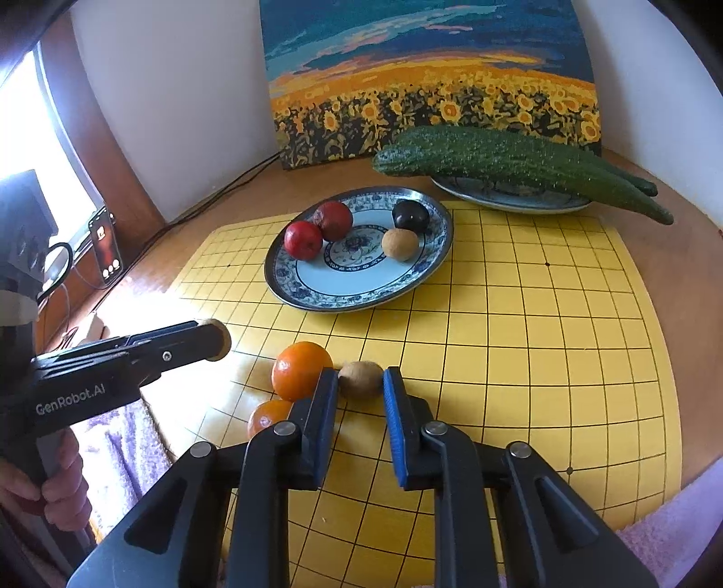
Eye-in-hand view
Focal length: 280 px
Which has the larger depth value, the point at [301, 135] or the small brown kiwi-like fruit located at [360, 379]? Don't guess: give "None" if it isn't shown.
The point at [301, 135]
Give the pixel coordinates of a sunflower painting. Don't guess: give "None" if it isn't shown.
[429, 77]
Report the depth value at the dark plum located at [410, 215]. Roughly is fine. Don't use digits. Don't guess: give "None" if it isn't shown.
Nineteen centimetres
